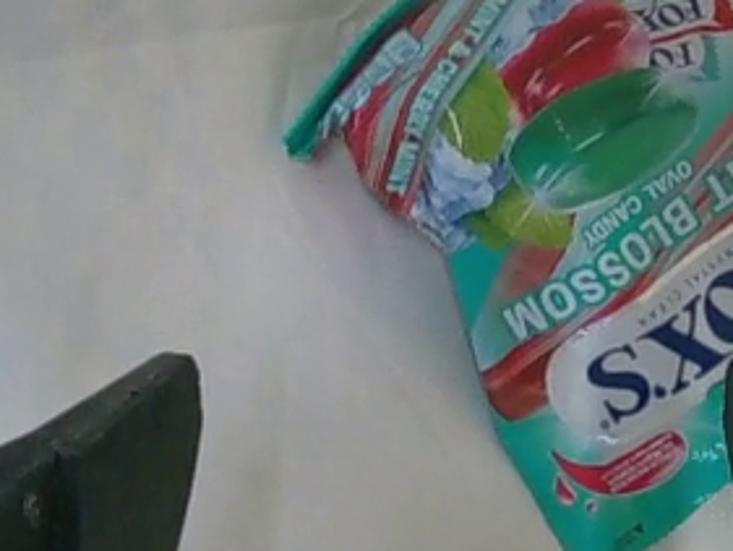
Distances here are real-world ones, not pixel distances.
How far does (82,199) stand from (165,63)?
1.93 inches

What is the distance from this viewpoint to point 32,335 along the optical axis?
0.250 m

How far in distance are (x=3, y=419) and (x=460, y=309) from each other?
11.2 cm

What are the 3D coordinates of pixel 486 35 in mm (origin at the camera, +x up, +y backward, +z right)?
(61, -257, 31)

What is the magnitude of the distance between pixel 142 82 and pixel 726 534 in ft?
0.689

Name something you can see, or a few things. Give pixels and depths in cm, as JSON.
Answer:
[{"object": "teal packet", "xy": [661, 257], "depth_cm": 25.5}]

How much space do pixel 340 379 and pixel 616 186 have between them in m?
0.087

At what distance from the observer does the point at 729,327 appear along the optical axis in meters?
0.257

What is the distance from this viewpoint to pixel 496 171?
0.832 feet

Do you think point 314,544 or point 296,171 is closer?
point 314,544

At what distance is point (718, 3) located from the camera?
25.3 centimetres

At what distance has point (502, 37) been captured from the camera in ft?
0.840

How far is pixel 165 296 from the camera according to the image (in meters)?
0.265

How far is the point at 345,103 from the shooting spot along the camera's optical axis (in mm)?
263

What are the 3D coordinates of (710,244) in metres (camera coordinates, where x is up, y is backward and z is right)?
(0.008, -0.254, 0.088)

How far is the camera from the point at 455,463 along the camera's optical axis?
0.895 feet
